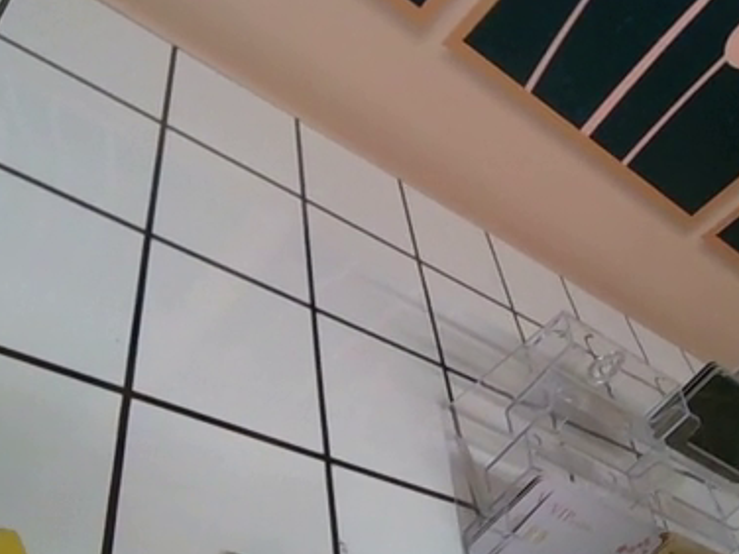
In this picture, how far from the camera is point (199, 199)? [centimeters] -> Estimated at 43.3 centimeters.
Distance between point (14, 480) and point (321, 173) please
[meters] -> About 0.329 meters, straight-line.
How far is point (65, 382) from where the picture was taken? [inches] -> About 11.8 inches from the camera.
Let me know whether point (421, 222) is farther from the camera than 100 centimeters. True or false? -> false
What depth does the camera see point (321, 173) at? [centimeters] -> Point (321, 173) sits about 54.6 centimeters away.
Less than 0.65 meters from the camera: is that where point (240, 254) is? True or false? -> true
